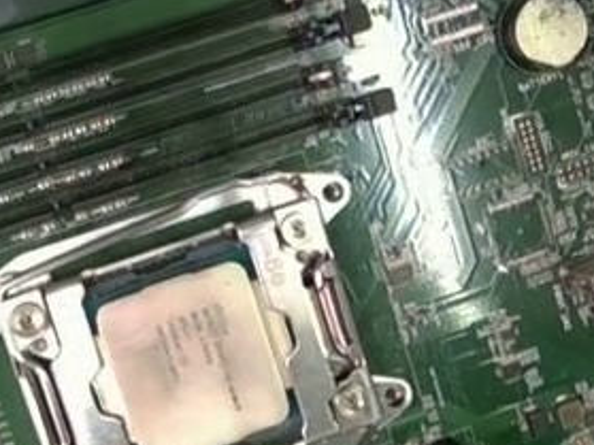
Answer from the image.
**Of the two, the socket at x=60, y=392 and the board at x=503, y=284, which one is farther back?**
the board

**Let me know the depth of the chip at x=199, y=360.**
approx. 0.207 m

**Length of the straight line joining the chip at x=199, y=360 and the socket at x=60, y=392?**
approx. 0.034 m

**Is the camera more than 0.3 m away from the frame plate at x=331, y=328? Write 1 for yes and 0 for no.**
0

**What's the range from the camera to pixel x=437, y=275?**
approx. 0.228 m

**How much distance separates the camera from pixel x=275, y=130?**
approx. 0.211 m

**closest to cam between pixel x=20, y=299 and pixel x=422, y=422?**
pixel x=20, y=299

